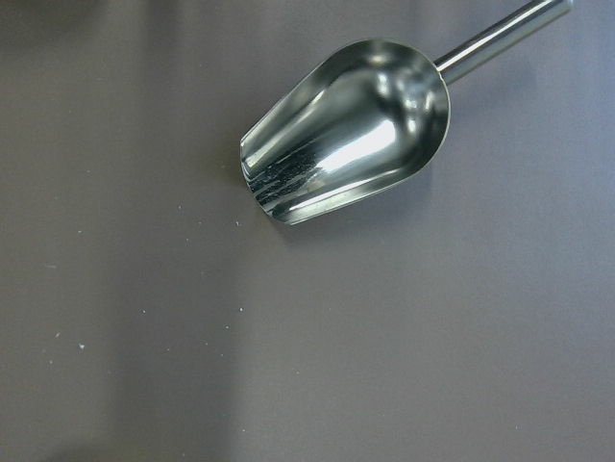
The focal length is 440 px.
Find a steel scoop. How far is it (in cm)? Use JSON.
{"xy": [347, 129], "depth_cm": 30.6}
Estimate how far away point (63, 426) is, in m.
0.319
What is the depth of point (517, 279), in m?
0.329
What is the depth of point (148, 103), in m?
0.330
